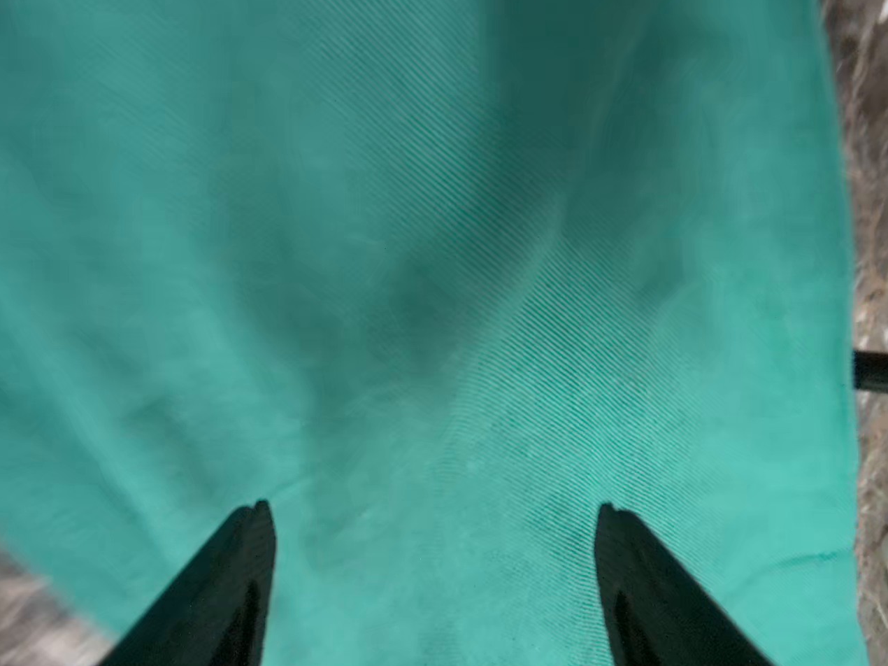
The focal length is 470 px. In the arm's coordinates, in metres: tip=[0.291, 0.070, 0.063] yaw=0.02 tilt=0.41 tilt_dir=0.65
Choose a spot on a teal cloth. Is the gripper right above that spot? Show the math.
Teal cloth: pixel (313, 185)
Going straight down, the gripper lands at: (393, 414)
Offset right in the image ~ -0.018 m
Offset up in the image ~ 0.062 m
Image right, in the arm's axes = (cos(yaw), sin(yaw)) = (cos(0.02), sin(0.02)) = (1.000, 0.020)
Image up, in the arm's axes = (-sin(yaw), cos(yaw)) = (-0.020, 1.000)
Move = offset right * image right + offset up * image up = -0.018 * (1.000, 0.020) + 0.062 * (-0.020, 1.000) = (-0.019, 0.062) m
Target = tip + move = (0.291, 0.070) + (-0.019, 0.062) = (0.272, 0.132) m
Length of the move = sqrt((-0.019)**2 + 0.062**2) = 0.065 m
Lined up (within 0.02 m)? 0.065 >= 0.02, so no
